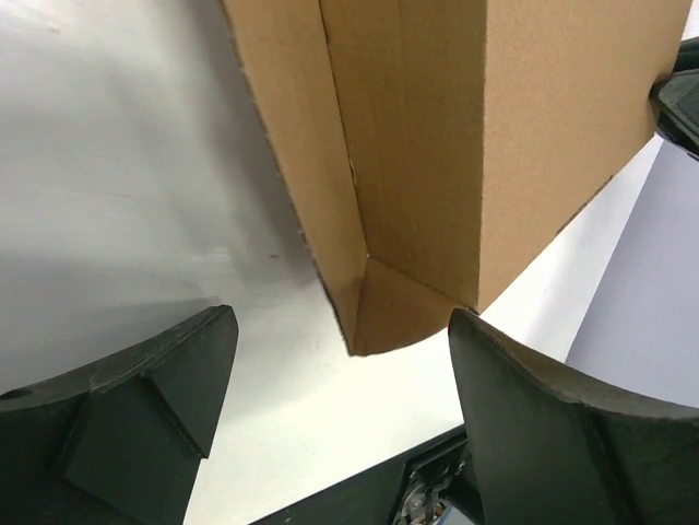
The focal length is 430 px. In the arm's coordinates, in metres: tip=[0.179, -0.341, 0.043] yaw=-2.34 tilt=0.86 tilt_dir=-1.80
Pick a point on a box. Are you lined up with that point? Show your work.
Box: at (442, 131)
Going straight down, the gripper lands at: (332, 308)
Error right in the picture ≈ 0.026 m
Error up in the picture ≈ 0.061 m
Picture right, in the arm's axes = (cos(yaw), sin(yaw)) = (cos(-2.34), sin(-2.34)) = (-0.696, -0.718)
Picture up, in the arm's axes = (-sin(yaw), cos(yaw)) = (0.718, -0.696)
Move = error right × picture right + error up × picture up = 0.026 × (-0.696, -0.718) + 0.061 × (0.718, -0.696) = (0.026, -0.061) m
Target = tip + move = (0.179, -0.341) + (0.026, -0.061) = (0.205, -0.402) m
Distance to move = √(0.026² + (-0.061)²) = 0.066 m
Lined up (within 0.02 m)? 0.066 ≥ 0.02, so no
